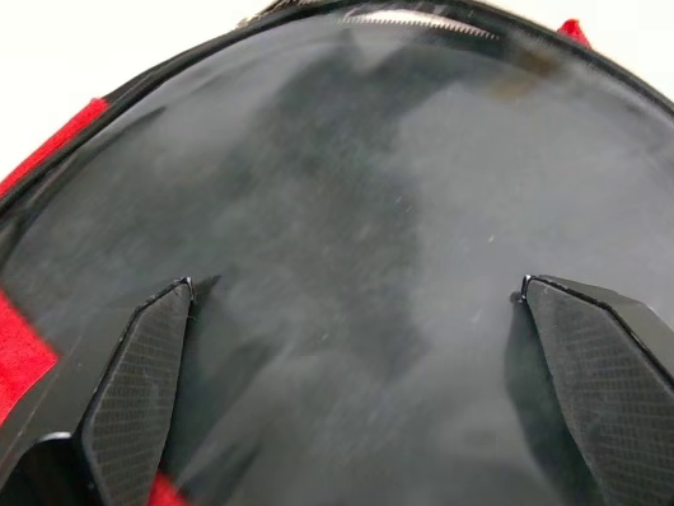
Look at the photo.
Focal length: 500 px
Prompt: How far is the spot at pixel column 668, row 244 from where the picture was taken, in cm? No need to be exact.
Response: approximately 12 cm

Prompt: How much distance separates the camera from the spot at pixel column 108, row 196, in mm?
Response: approximately 113 mm

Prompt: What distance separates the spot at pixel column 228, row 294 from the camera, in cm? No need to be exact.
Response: approximately 11 cm

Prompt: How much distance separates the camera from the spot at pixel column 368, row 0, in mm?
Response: approximately 143 mm

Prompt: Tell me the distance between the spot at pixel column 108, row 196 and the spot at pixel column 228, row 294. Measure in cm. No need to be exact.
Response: approximately 4 cm

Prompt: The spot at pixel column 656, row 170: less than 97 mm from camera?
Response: no

